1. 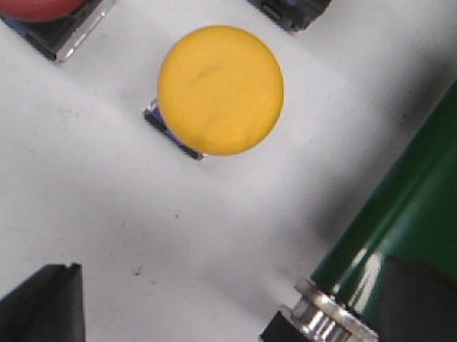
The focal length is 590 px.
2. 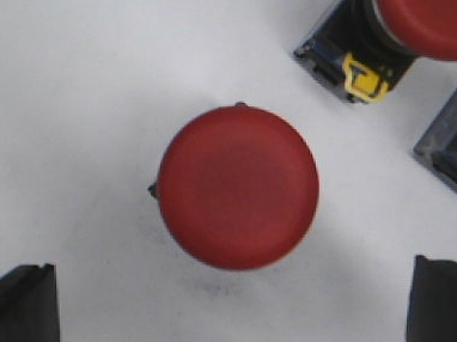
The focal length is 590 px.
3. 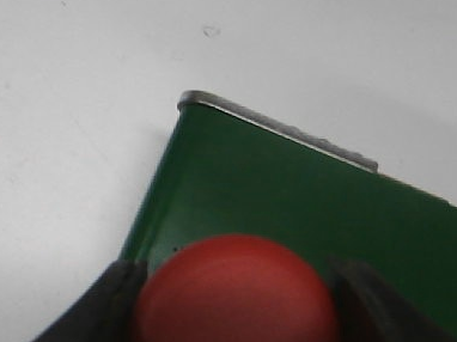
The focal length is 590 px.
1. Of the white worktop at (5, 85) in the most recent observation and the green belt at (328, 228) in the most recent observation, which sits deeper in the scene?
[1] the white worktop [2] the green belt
[1] the white worktop
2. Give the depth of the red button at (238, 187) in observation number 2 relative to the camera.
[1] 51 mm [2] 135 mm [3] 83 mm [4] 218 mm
[2] 135 mm
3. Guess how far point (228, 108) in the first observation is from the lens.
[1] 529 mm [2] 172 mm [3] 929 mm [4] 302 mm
[2] 172 mm
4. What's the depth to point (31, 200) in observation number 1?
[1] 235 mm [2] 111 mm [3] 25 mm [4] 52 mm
[1] 235 mm
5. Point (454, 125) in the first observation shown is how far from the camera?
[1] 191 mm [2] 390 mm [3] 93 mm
[1] 191 mm
